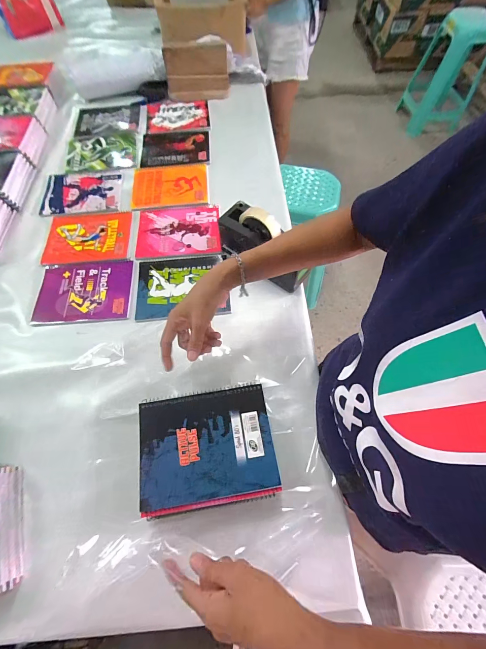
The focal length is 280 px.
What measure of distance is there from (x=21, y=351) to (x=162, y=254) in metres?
0.334

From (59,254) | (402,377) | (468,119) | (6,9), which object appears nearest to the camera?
(402,377)

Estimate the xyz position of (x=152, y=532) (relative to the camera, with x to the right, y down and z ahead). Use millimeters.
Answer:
(-129, 299, 406)

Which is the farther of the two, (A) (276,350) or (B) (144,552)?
(A) (276,350)

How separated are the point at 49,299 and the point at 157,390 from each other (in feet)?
1.047

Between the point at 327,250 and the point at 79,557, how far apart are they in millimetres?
550

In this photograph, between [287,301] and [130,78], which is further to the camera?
[130,78]

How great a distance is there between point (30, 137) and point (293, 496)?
1025 mm

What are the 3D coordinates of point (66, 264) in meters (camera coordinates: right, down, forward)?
(-0.386, -0.132, 0.620)

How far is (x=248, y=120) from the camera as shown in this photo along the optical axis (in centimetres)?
112.4

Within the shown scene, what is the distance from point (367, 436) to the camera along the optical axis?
308 mm

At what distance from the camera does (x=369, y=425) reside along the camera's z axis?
0.307m

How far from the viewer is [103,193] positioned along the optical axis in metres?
0.713

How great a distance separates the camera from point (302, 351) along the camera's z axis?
538 mm

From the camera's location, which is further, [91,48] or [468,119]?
[468,119]

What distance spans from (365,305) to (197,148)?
1.082 meters

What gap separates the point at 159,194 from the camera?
711 mm

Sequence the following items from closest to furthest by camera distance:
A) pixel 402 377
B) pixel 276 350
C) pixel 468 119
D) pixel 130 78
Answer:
pixel 402 377 → pixel 276 350 → pixel 130 78 → pixel 468 119

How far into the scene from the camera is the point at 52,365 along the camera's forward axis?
0.531 m

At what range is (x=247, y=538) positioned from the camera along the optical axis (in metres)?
0.412

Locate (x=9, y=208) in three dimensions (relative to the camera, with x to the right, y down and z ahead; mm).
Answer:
(-546, -272, 664)

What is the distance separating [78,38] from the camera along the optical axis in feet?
3.491

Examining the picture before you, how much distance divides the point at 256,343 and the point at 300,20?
1163 mm
